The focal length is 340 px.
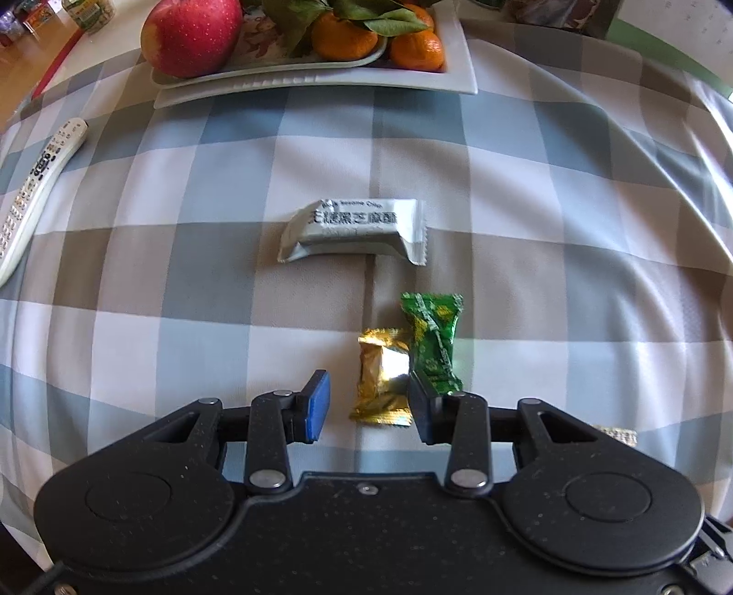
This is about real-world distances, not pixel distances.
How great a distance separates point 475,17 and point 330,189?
0.766 feet

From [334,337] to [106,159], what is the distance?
24.9 centimetres

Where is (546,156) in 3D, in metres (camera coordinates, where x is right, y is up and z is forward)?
(0.126, 0.103, 0.206)

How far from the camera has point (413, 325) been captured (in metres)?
0.174

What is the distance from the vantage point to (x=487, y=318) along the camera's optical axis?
0.185 metres

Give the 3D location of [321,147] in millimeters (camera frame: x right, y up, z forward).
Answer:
(-32, 99, 204)

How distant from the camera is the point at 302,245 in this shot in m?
0.176

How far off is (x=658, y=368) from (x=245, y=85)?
1.162 feet

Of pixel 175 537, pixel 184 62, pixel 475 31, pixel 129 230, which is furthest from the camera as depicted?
pixel 475 31

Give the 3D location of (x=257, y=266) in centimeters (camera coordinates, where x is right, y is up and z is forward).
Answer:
(-6.6, 1.9, 19.0)

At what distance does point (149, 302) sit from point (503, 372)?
0.219 metres

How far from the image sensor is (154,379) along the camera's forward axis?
17.7 centimetres

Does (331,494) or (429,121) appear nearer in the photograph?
(331,494)

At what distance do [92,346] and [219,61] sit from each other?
218 mm

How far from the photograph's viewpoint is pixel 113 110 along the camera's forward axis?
217 millimetres

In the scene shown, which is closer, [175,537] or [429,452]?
[175,537]

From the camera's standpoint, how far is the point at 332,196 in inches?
7.76

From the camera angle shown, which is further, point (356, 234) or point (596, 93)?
point (596, 93)

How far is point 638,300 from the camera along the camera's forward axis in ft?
0.610

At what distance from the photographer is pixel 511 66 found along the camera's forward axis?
8.45 inches

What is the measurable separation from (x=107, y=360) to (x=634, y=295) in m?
0.365

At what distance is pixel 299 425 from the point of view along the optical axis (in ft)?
0.331

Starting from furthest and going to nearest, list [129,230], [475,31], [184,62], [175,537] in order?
[475,31] > [129,230] > [184,62] > [175,537]
